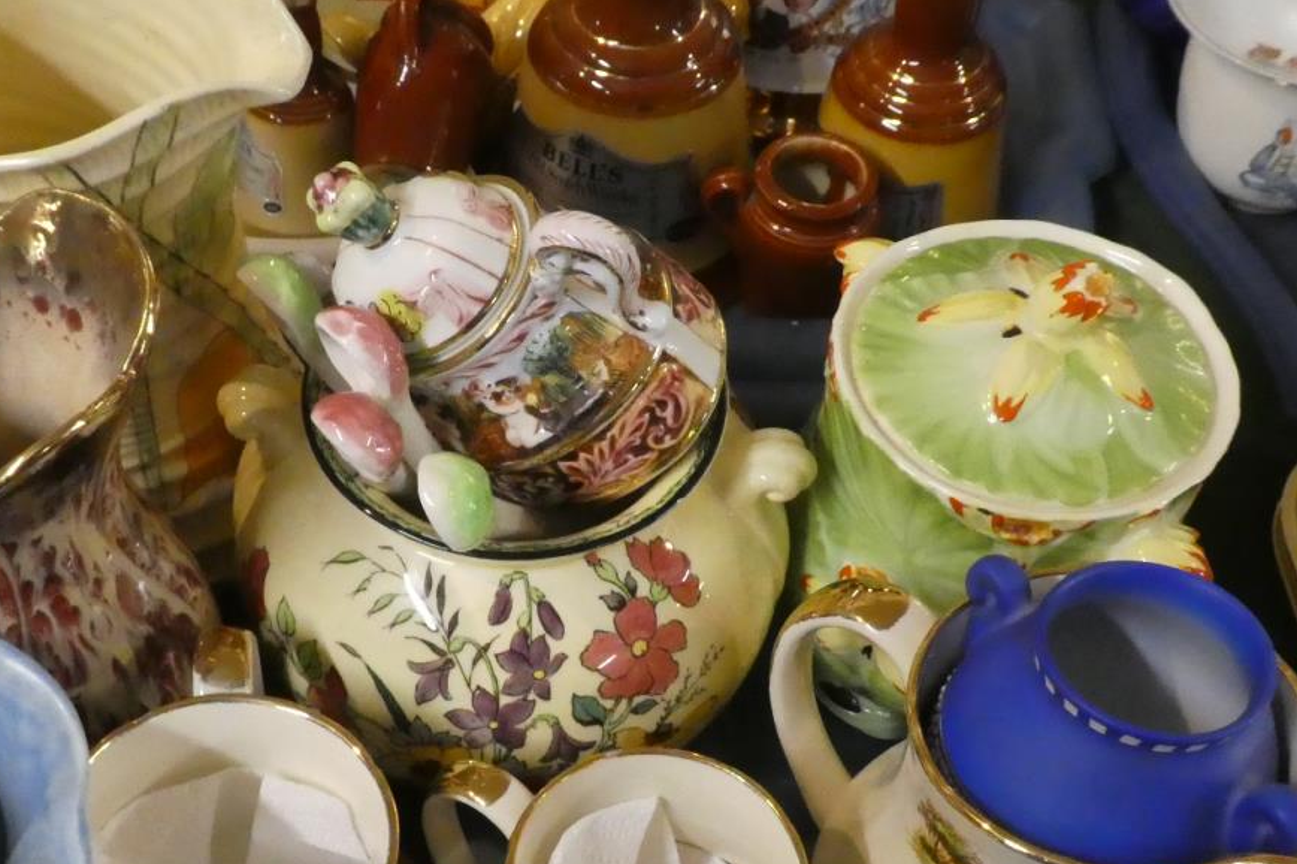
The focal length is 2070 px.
Report the depth value at the yellow floral ceramic pot located at (507,601). Roughly is fine. Spell it out. Five hundred ninety-two millimetres.
Quick one: depth of the spot at pixel (50,177)? Roughly is fine. Spell it out. Five hundred fifty millimetres.
How far back from the lens is the spot at pixel (172,390)? Roughly is fine. Spell it out. Six hundred forty-nine millimetres.
Check whether the spot at pixel (716,66) lies at a greater depth than the spot at pixel (64,47). Yes.
